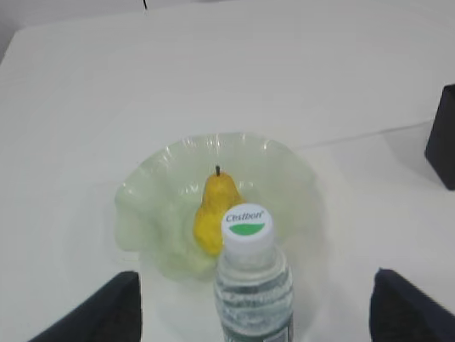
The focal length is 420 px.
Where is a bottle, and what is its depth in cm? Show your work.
Location: (253, 298)
Edges: (216, 283), (292, 283)
Apparent size = 292 - 216 = 76 px
True size ~ 5.4 cm
Distance from the camera = focal length * true size / apparent size = 420 * 5.4 / 76 = 29.8 cm
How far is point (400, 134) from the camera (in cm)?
57.7
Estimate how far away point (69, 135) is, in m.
0.639
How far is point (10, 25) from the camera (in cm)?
93.9
